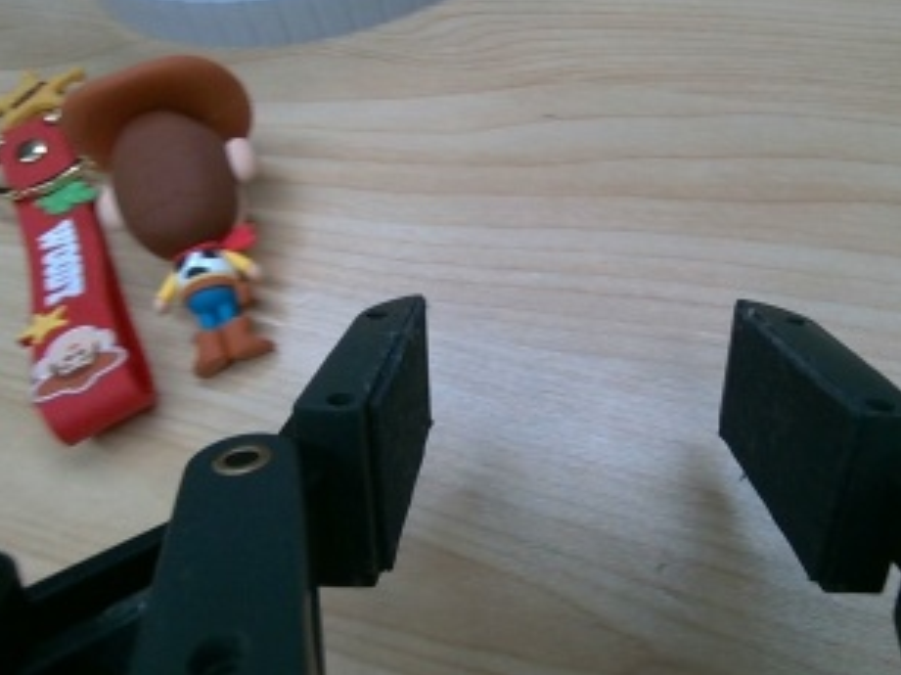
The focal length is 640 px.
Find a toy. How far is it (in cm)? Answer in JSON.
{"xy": [157, 121], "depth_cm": 14.0}
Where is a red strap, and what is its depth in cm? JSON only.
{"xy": [92, 368], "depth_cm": 12.0}
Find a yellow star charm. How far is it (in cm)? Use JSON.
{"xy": [48, 321], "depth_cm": 13.1}
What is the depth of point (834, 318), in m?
0.131
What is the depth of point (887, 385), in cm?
7.3
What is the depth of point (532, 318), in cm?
13.7
